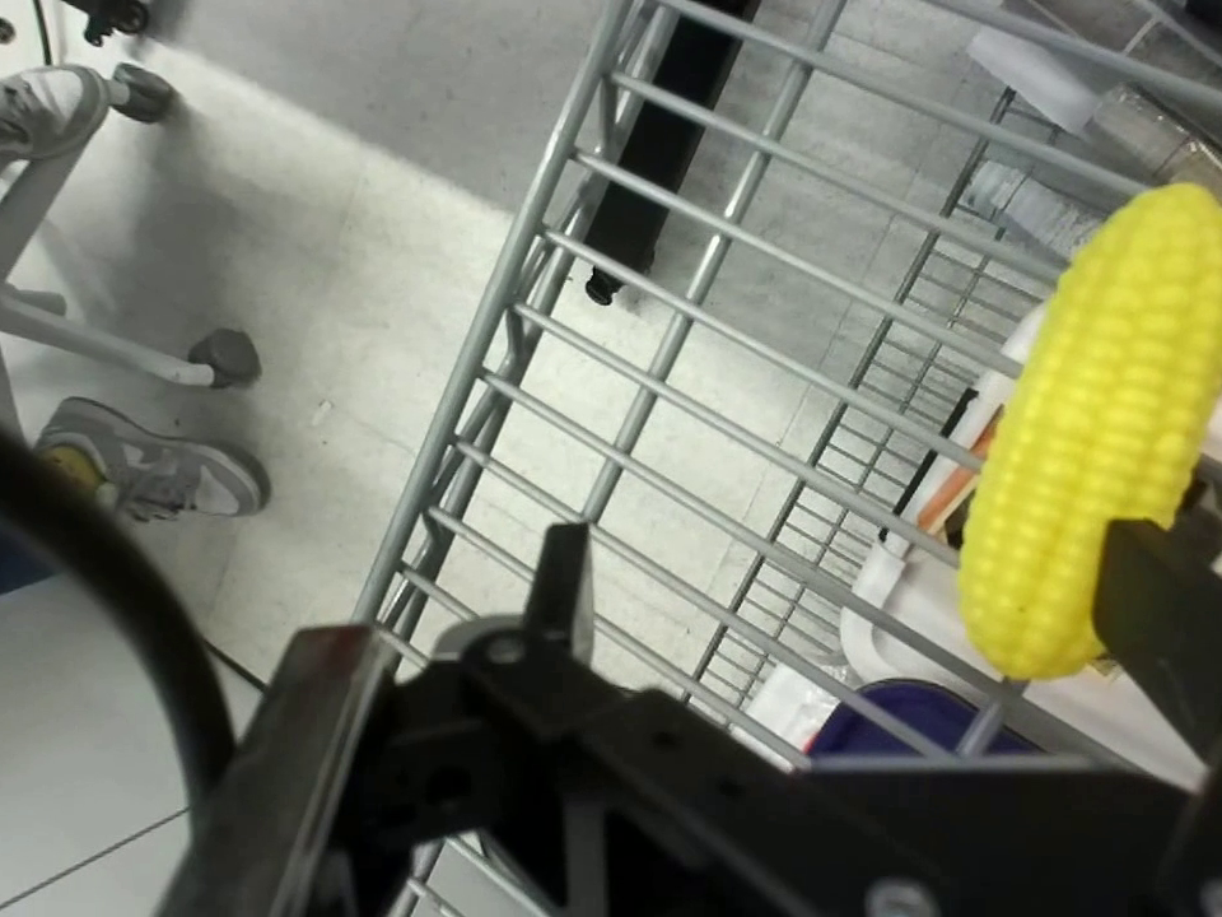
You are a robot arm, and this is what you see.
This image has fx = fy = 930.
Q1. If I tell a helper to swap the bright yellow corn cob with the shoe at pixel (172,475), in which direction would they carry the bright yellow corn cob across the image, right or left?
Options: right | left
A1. left

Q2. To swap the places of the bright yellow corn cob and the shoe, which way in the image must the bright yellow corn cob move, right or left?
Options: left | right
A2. left

